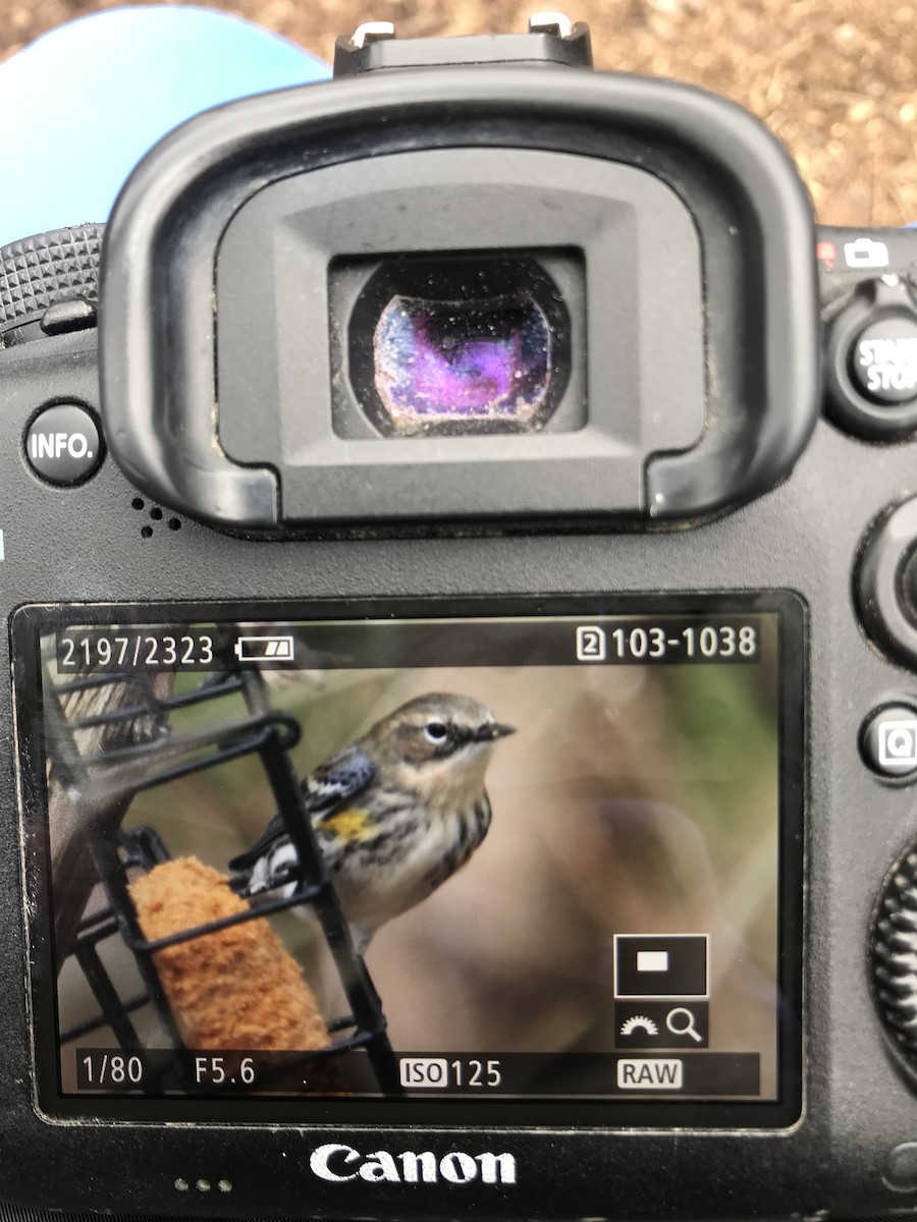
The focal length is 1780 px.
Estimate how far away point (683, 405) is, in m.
0.14
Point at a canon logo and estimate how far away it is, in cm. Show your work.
Pixel: (410, 1167)
Endpoints: (310, 1162), (515, 1169)
Apparent span = √((515 − 310)² + (1169 − 1162)²) = 205 px
Real span ≈ 1.8 cm
Depth = focal length × real span / apparent span = 1780 × 1.8 / 205 = 15.6 cm
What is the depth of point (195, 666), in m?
0.15
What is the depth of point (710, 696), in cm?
14.9
